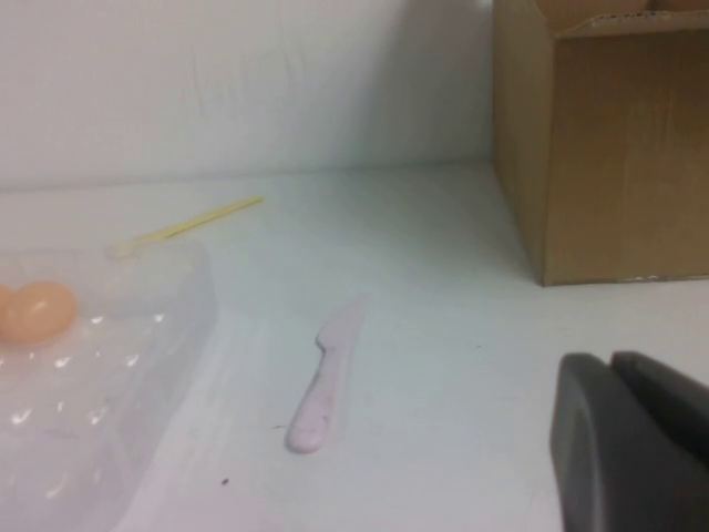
straight-line distance the point at (x=461, y=473) to the cardboard box near (x=603, y=144) - 0.229 m
the cardboard box near (x=603, y=144) distance from lens - 0.429 m
camera depth of the point at (x=371, y=358) - 0.436 m
